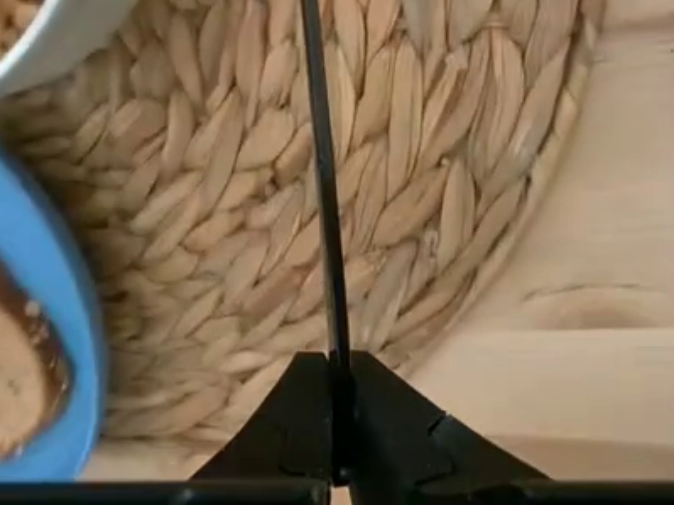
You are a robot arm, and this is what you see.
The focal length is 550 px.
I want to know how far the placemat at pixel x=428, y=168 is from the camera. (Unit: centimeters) approx. 17.8 cm
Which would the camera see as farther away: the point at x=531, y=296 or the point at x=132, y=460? the point at x=132, y=460
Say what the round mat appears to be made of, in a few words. Braided natural plant fibre
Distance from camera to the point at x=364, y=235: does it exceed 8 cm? yes
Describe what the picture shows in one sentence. A black gripper with a long thin dark bar reaches over a round woven mat on a light wooden table, with part of a blue plate holding a brown food-like item and part of a white bowl at the left.
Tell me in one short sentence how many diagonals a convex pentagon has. A convex pentagon has five diagonals.
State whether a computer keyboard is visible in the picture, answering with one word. No
